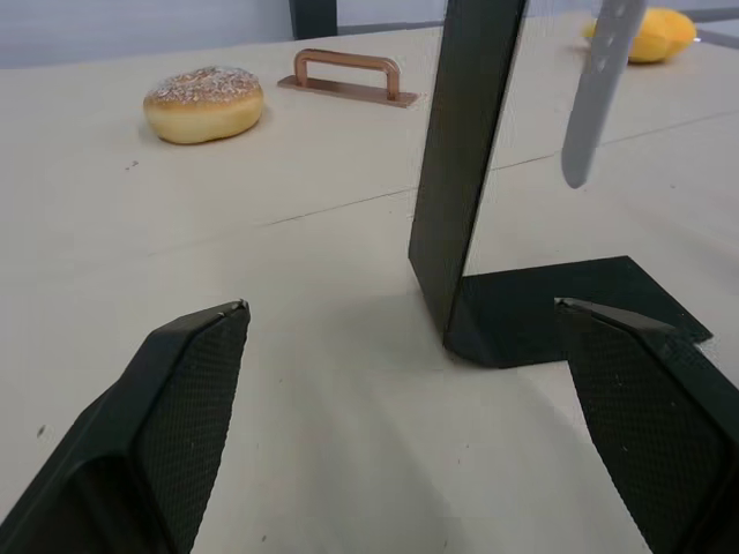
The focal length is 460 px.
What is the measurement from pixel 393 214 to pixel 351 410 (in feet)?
0.436

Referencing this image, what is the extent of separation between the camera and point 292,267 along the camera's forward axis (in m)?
0.219

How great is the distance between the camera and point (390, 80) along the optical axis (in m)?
0.394

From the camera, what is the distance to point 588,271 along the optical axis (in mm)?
213

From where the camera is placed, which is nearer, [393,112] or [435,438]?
[435,438]

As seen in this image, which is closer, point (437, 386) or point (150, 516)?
point (150, 516)

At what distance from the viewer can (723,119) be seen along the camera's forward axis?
0.381 meters

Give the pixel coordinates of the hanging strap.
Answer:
(595, 92)

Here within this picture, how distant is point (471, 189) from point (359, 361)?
0.258 ft

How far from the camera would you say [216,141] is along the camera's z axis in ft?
1.112

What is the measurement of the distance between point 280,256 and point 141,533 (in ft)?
0.562

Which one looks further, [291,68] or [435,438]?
[291,68]

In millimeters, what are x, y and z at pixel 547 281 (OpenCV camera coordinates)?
(82, 3, 206)

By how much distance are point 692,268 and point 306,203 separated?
20.6 centimetres

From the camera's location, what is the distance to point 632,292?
203 mm

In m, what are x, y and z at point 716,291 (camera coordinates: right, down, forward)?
(0.164, 0.008, 0.209)

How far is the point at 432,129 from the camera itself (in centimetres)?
16.5

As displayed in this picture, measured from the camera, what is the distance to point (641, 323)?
0.256 ft
